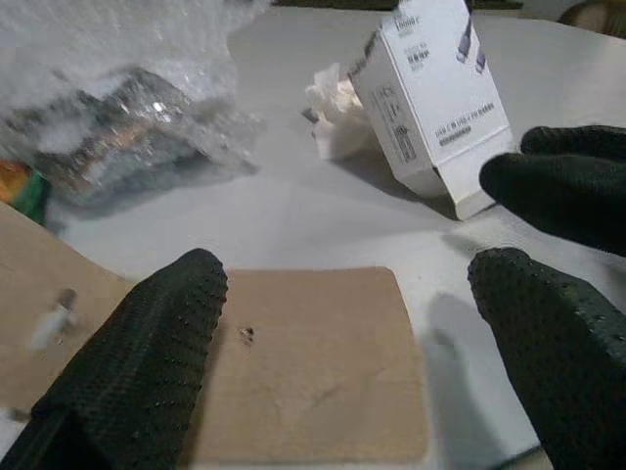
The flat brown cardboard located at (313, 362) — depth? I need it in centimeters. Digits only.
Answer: 12.2
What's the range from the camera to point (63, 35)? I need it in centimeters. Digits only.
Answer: 16.3
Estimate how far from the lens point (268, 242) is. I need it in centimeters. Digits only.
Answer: 17.0
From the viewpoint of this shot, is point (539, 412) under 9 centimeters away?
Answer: Yep
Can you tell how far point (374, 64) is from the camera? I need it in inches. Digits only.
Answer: 7.2
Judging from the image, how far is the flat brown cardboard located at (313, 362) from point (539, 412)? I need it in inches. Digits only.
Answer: 2.6
